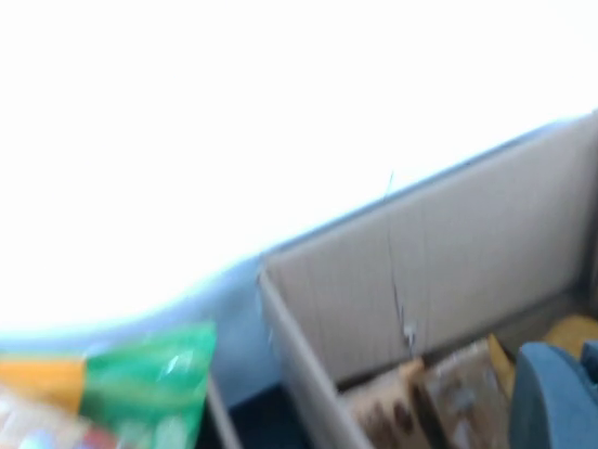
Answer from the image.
Could you estimate how far the surface at (124,187) is from the camera?
1: 51.0 cm
2: 33.7 cm
2: 33.7 cm
Which of the surface at (280,162) or the yellow snack at (584,331) is the shorter distance from the camera?
1: the surface at (280,162)
2: the yellow snack at (584,331)
1: the surface at (280,162)
distance camera the surface at (466,0)
1: 141.5 cm
2: 36.6 cm
3: 18.6 cm
4: 71.9 cm
2: 36.6 cm
How far away from the viewer does the surface at (566,246) sit?
1: 49.2 cm
2: 32.8 cm
3: 21.8 cm
1: 49.2 cm
Kindly provide the distance between the surface at (566,246) and the surface at (247,152).
1: 40.8 cm
2: 11.9 cm
3: 27.1 cm
4: 18.0 cm
3: 27.1 cm
